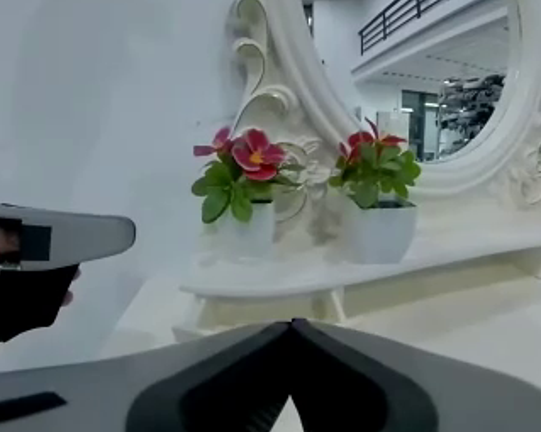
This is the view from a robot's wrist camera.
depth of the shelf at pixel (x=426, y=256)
Looks like 267 mm.
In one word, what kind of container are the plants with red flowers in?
Pots
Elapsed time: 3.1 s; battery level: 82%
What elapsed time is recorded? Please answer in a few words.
3.1 s
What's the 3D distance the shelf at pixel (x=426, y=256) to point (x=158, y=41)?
roughly 455 mm
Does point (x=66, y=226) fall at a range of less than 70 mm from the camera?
no
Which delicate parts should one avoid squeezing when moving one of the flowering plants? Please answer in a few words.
The petals and leaves.
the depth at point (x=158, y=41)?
Approximately 304 mm.
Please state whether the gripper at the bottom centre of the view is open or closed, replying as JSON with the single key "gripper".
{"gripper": "closed"}
